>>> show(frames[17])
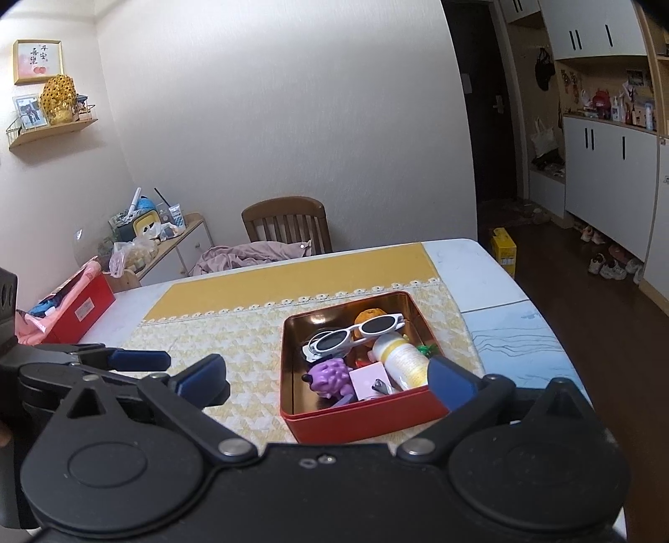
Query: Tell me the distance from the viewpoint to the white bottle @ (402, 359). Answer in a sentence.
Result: Its depth is about 0.3 m.
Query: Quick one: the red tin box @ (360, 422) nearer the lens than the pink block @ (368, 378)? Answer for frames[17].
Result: Yes.
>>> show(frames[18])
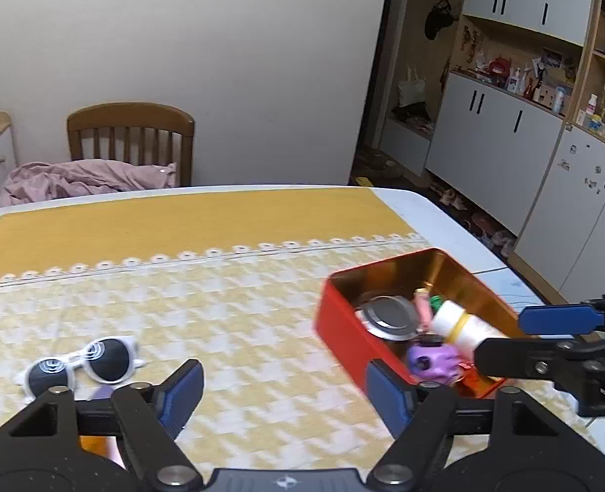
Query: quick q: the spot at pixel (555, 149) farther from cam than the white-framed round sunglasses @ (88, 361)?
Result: Yes.
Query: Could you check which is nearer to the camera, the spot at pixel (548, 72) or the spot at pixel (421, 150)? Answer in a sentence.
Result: The closer one is the spot at pixel (548, 72).
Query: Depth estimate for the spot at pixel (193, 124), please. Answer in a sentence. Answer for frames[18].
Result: It's 1.0 m away.
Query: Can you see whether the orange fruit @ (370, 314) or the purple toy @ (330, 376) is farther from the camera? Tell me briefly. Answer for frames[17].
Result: Probably the orange fruit.
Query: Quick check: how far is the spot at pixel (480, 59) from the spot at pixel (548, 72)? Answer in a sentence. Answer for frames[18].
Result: The distance is about 0.6 m.
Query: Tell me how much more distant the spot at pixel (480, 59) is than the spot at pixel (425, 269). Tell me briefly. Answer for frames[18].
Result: By about 1.8 m.
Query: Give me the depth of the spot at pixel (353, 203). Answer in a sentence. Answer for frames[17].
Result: I'd estimate 1.4 m.
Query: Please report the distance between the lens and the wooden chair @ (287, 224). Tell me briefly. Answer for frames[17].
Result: 1.4 m from the camera.
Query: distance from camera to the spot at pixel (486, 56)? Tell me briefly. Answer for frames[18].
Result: Around 2.3 m.
